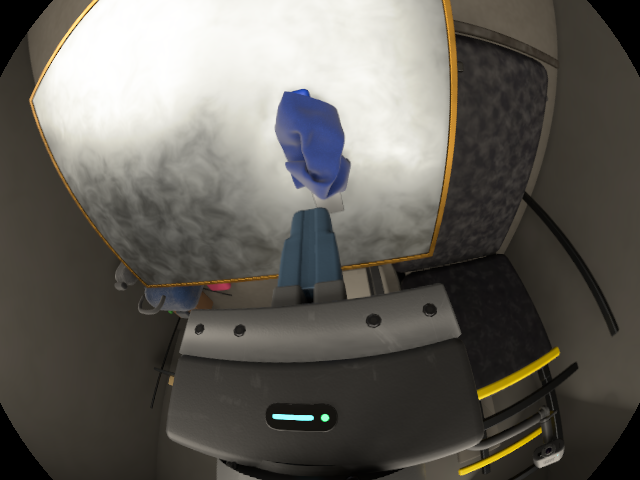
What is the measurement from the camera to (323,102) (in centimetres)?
24.6

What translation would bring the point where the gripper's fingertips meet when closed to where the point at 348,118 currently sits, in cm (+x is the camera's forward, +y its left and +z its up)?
(14.4, -4.3, 17.0)

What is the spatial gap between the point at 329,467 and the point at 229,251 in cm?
47.9

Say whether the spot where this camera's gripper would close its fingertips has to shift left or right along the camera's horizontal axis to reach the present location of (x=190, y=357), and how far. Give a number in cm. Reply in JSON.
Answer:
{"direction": "left", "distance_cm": 4.3}

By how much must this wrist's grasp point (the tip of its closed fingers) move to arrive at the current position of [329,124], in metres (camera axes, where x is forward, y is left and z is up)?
(0.117, -0.014, 0.143)

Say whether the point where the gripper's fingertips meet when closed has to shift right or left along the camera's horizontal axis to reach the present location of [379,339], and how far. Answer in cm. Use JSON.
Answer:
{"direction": "right", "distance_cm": 1.9}

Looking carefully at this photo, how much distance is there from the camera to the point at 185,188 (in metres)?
0.34

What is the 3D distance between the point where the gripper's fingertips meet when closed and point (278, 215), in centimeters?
27.8

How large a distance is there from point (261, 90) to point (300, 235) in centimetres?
25.6

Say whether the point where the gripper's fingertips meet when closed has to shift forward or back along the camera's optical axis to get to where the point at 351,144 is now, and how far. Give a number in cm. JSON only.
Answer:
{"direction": "forward", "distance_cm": 17.2}

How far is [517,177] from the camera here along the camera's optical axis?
62.4 centimetres

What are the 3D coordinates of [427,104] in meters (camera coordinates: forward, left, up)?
(0.251, -0.160, 0.202)

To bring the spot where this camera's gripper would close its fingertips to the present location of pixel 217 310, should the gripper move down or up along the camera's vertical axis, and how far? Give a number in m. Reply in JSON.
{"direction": "down", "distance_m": 0.030}

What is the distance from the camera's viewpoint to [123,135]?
24.7cm

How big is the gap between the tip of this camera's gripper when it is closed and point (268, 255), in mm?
360

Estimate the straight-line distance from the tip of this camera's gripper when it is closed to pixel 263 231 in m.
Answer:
0.31

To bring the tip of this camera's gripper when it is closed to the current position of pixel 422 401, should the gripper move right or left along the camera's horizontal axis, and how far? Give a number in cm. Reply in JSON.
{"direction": "right", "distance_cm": 2.8}

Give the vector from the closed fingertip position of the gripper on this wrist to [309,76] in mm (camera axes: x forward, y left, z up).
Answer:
(100, 12, 214)

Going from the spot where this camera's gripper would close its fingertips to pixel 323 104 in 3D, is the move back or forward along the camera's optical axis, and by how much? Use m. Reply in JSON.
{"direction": "forward", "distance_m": 0.115}

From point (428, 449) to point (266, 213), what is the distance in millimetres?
396
